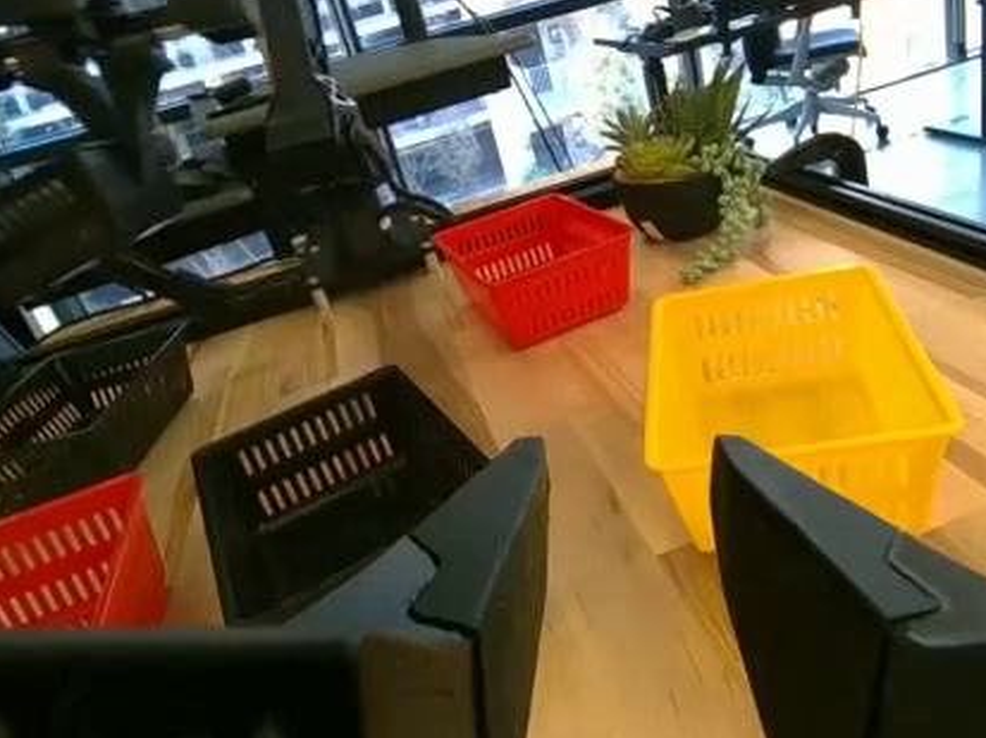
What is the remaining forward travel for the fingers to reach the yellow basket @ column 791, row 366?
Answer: 28.5 centimeters
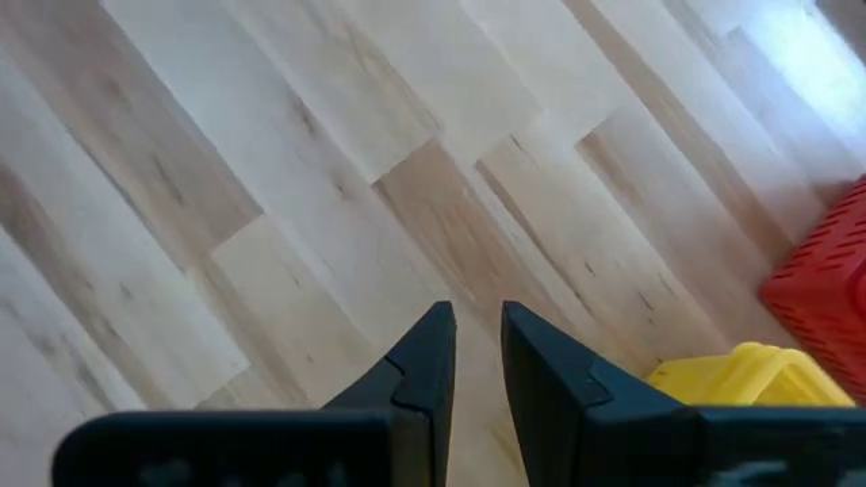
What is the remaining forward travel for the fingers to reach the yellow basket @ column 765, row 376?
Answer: 1.7 centimeters
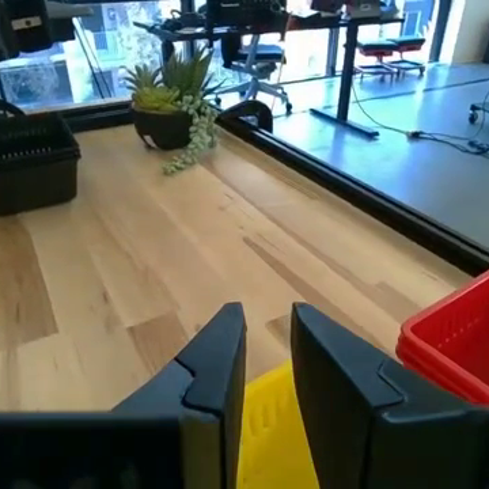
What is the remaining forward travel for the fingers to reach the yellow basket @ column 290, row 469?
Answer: 7.3 centimeters
